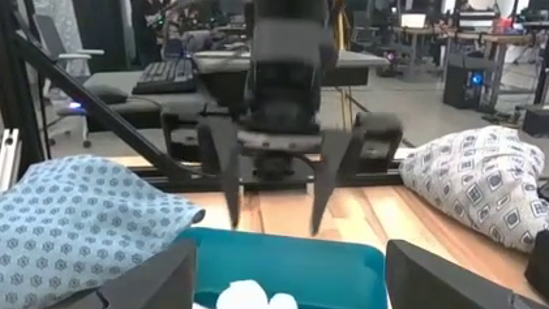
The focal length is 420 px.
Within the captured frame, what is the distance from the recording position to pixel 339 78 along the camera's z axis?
1.054m

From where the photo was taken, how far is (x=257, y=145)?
33.1 cm

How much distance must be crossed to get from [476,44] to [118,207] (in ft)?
17.159

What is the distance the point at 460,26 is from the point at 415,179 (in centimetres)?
504.6

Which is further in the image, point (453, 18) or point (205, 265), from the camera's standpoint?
point (453, 18)

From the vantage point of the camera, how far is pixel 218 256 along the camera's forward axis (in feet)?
1.290

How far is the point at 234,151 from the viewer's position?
302 mm

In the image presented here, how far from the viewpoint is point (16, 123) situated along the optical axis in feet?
1.906

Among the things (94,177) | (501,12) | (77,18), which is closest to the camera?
(94,177)

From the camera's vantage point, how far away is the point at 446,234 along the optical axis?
52.1 cm

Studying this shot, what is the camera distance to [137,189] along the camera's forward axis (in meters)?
0.461

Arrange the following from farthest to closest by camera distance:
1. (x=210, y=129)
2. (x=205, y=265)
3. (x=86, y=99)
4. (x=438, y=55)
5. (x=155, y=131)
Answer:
1. (x=438, y=55)
2. (x=155, y=131)
3. (x=86, y=99)
4. (x=205, y=265)
5. (x=210, y=129)

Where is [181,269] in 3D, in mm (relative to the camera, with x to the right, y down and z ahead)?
(-19, 24, 85)

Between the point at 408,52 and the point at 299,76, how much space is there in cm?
581.0

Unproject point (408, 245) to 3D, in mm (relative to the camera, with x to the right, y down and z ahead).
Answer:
(32, 22, 101)

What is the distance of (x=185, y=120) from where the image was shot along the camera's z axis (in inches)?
12.81

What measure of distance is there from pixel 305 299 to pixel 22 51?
483mm

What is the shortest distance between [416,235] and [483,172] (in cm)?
10.9

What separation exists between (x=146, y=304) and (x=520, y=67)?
5.488 metres

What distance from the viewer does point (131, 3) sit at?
493.2 centimetres

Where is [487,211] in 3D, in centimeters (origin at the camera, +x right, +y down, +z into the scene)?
(24.3, 6.6, 48.7)

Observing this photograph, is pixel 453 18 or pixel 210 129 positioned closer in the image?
pixel 210 129

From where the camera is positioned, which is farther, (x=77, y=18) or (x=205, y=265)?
(x=77, y=18)
